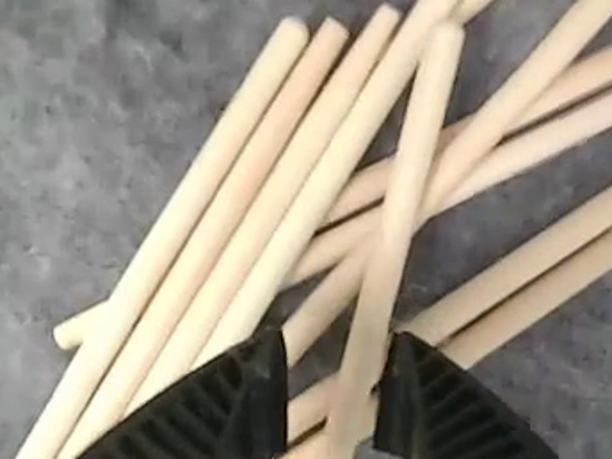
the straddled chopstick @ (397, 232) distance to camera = 14 cm
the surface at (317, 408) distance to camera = 14 cm
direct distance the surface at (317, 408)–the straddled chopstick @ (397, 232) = 3 cm
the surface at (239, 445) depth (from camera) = 11 cm
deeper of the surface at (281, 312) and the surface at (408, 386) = The surface at (281, 312)
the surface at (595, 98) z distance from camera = 14 cm
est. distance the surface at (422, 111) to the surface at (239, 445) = 6 cm
